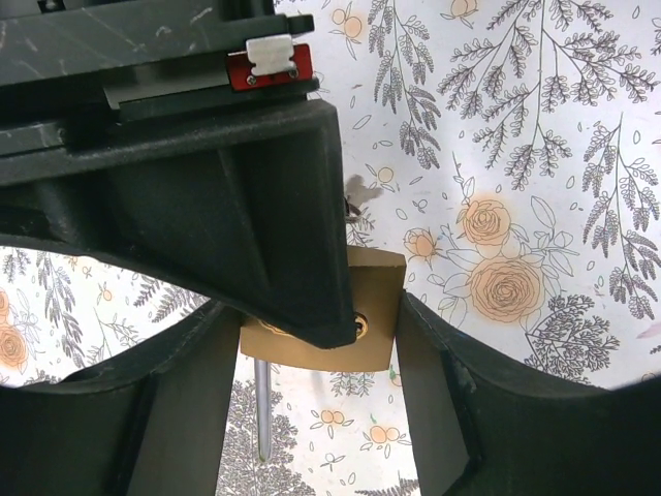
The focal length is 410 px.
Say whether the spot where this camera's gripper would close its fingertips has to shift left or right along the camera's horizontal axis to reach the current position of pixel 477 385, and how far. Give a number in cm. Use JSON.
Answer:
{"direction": "right", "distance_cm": 2.8}

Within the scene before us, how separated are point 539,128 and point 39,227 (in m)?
0.232

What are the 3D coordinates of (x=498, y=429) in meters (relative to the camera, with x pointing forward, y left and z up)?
(0.061, -0.027, -0.027)

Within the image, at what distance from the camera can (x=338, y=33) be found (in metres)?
0.241

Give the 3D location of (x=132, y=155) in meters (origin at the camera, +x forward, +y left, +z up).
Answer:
(0.078, 0.037, 0.019)

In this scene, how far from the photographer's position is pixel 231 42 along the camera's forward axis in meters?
0.075

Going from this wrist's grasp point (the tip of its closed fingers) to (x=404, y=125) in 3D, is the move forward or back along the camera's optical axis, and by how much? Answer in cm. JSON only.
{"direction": "forward", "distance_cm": 8.9}

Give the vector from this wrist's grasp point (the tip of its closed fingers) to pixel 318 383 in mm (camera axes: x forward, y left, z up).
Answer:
(131, 1, -73)

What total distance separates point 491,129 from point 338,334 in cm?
16.7

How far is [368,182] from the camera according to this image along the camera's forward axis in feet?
0.819

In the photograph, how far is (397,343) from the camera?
0.466 feet

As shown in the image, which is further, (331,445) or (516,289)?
(331,445)

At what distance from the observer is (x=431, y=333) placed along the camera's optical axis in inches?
4.01

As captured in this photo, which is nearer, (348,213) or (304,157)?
(304,157)

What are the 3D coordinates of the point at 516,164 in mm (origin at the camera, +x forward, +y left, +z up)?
(225, -109, 49)

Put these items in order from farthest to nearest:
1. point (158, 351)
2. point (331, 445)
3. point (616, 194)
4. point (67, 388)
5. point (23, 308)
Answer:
point (23, 308) > point (331, 445) > point (616, 194) > point (158, 351) > point (67, 388)

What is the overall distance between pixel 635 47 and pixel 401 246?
0.512ft

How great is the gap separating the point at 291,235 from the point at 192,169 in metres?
0.028

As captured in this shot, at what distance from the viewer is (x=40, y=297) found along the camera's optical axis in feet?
1.113

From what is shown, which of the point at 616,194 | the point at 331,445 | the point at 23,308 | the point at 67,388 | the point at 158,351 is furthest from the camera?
the point at 23,308

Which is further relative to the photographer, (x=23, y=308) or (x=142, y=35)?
(x=23, y=308)

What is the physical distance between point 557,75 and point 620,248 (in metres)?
0.099

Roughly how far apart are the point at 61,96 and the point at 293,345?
10.0 cm

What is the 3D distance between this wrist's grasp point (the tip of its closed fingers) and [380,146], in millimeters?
130

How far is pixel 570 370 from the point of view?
23.4cm

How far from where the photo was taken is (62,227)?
87 millimetres

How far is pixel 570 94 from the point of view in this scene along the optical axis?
0.700 ft
